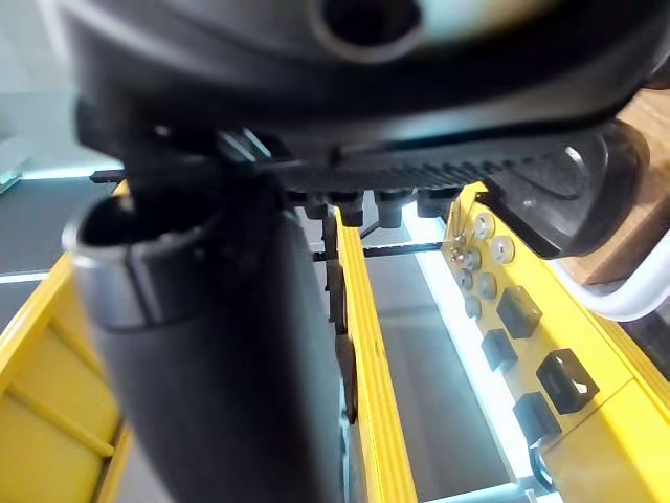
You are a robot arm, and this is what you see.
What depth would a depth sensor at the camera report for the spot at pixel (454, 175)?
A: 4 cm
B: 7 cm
B
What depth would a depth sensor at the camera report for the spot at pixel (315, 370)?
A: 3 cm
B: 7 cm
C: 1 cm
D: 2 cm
B
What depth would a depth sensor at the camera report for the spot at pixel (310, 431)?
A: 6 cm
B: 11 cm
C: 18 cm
A
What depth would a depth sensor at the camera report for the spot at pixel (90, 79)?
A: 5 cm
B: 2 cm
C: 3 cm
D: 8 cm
A
